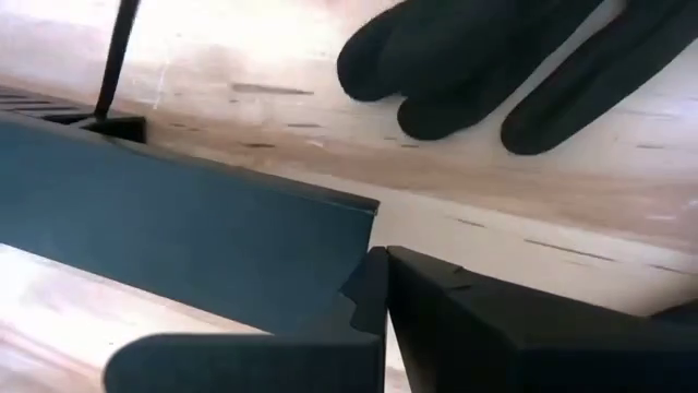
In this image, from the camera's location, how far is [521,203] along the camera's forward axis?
13.3 cm

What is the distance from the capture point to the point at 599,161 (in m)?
0.122

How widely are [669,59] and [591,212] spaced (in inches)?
2.09

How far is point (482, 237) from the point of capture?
0.141 metres

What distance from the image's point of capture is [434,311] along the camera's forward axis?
0.065 m

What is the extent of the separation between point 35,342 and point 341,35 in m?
0.297

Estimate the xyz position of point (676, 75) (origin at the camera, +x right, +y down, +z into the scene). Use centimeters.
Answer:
(10.2, -3.8, 10.9)

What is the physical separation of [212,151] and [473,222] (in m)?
0.118

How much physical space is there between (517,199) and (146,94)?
0.545 feet

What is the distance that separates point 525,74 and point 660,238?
77mm

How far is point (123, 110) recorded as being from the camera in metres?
0.167

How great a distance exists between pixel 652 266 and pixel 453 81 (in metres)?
0.103

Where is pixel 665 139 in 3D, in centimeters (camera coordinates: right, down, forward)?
(10.4, -2.0, 11.5)

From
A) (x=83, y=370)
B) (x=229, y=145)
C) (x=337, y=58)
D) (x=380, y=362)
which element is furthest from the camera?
(x=83, y=370)

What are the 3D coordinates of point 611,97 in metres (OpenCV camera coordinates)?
(0.078, -0.030, 0.104)

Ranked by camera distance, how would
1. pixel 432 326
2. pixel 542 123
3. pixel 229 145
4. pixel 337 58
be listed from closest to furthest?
1. pixel 432 326
2. pixel 542 123
3. pixel 337 58
4. pixel 229 145

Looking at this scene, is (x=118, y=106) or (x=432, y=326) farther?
(x=118, y=106)

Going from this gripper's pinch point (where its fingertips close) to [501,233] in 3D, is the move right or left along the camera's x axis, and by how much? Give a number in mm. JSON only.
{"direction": "right", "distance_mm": 49}

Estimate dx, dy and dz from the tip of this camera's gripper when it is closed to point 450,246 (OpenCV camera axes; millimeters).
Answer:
(31, 1, 36)

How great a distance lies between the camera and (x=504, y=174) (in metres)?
0.131

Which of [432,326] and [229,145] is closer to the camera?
[432,326]

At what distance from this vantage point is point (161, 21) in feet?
0.485

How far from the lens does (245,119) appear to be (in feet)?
0.497

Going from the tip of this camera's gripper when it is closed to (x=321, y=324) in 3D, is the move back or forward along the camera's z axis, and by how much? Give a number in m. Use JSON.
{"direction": "back", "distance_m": 0.049}

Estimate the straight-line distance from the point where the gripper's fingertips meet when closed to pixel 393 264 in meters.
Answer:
0.019

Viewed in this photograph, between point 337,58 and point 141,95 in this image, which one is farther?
point 141,95

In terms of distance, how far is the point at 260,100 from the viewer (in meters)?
0.147
